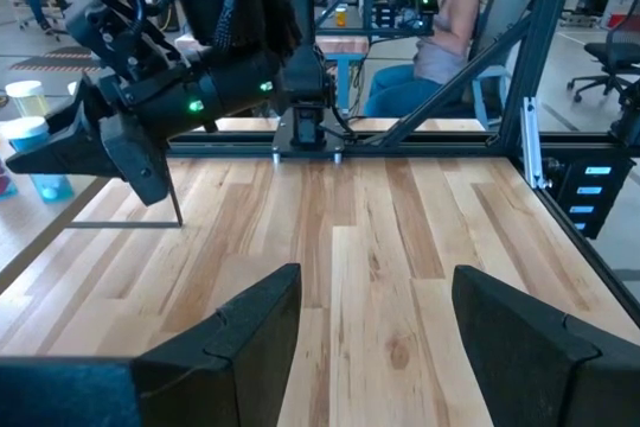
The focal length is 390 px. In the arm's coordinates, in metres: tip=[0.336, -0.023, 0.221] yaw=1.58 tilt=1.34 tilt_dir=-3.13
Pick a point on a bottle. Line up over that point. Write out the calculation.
Bottle: at (24, 90)
Going straight down, the gripper lands: below the image
Gap right in the image: about -0.306 m
Gap up in the image: about 0.266 m
Image right, in the arm's axes = (cos(yaw), sin(yaw)) = (cos(1.58), sin(1.58)) = (-0.009, 1.000)
Image up, in the arm's axes = (-sin(yaw), cos(yaw)) = (-1.000, -0.009)
Move = gap right * image right + gap up * image up = -0.306 * (-0.009, 1.000) + 0.266 * (-1.000, -0.009) = (-0.263, -0.308) m
Goal = tip + move = (0.336, -0.023) + (-0.263, -0.308) = (0.073, -0.331) m
Distance to move = sqrt((-0.263)^2 + (-0.308)^2) = 0.405 m
Lined up already (within 0.02 m)? 0.405 >= 0.02, so no
